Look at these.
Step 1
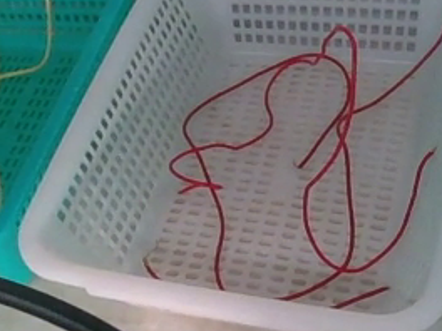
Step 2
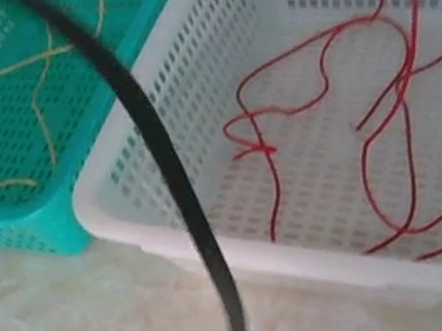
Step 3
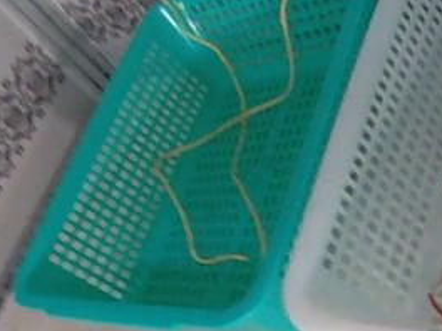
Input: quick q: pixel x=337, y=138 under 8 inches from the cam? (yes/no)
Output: no
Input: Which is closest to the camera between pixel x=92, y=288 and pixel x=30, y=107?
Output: pixel x=92, y=288
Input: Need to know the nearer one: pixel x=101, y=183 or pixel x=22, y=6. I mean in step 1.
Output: pixel x=101, y=183
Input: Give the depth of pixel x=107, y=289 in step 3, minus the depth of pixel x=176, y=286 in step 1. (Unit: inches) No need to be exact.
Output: 9 inches
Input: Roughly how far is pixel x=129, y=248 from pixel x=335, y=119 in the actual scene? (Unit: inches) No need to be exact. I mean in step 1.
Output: approx. 8 inches
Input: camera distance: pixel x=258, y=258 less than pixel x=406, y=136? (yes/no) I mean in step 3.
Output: no
